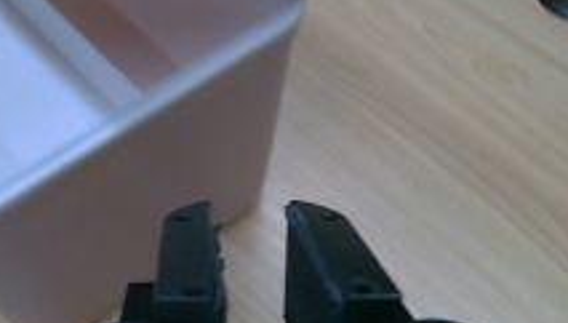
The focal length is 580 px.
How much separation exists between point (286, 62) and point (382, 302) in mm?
160

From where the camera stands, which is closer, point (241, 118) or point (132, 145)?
point (132, 145)

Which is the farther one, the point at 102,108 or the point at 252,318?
the point at 252,318

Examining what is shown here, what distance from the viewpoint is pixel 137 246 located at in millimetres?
240

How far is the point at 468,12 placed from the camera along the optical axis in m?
0.420

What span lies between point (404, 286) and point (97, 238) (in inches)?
6.21

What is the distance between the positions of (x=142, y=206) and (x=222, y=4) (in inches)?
3.53

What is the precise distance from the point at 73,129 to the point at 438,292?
195 millimetres

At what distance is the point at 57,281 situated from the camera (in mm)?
210

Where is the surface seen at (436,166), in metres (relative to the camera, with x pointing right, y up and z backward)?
(0.083, -0.004, -0.341)

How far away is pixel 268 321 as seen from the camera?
0.901 feet

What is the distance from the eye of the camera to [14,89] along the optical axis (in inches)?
8.09

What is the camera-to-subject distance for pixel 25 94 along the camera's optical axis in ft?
0.671

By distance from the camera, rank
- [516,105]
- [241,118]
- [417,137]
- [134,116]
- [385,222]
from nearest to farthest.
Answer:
[134,116]
[241,118]
[385,222]
[417,137]
[516,105]

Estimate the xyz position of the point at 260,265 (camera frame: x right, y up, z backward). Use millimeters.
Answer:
(-13, -53, -291)

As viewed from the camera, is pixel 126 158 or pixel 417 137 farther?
pixel 417 137

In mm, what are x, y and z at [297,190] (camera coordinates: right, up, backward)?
(6, -16, -320)

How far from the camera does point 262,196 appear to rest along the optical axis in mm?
315

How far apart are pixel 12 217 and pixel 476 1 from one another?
36.1 cm

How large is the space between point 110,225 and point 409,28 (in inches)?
10.51

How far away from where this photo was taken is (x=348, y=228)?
3.65 inches

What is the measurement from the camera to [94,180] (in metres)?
0.182

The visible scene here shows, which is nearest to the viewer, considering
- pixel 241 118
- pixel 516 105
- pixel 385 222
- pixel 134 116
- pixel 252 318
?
pixel 134 116
